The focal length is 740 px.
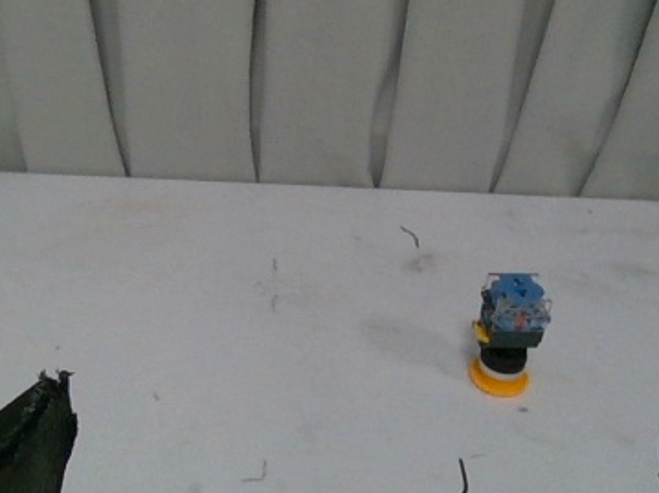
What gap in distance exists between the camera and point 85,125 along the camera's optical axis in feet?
2.159

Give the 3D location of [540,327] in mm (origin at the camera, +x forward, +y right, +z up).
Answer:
(449, 127, -49)

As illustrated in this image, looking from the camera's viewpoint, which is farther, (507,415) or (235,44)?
(235,44)

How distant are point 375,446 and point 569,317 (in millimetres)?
208

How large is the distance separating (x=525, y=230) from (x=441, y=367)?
0.706 ft

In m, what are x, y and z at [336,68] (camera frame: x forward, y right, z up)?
(0.629, 0.006, 0.154)

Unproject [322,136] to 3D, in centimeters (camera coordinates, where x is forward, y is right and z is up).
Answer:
(67.4, -0.7, 10.2)

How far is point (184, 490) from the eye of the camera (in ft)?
1.321

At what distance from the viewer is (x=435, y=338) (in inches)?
20.92

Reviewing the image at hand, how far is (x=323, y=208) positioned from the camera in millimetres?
680

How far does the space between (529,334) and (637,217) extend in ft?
1.045

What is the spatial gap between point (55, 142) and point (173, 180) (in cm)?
11.5

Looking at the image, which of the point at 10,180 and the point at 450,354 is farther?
the point at 10,180

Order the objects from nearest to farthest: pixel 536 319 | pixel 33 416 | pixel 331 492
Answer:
1. pixel 33 416
2. pixel 331 492
3. pixel 536 319

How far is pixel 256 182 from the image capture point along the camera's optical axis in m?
0.710

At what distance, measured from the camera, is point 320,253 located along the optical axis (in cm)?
61.3

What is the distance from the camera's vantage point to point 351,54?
2.037 feet

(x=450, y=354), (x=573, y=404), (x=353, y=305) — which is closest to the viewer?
(x=573, y=404)

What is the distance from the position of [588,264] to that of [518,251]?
2.28 inches

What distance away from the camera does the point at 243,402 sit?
0.464 meters

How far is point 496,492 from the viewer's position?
41.9cm

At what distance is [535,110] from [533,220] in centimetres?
10.1

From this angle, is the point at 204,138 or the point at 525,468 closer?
the point at 525,468
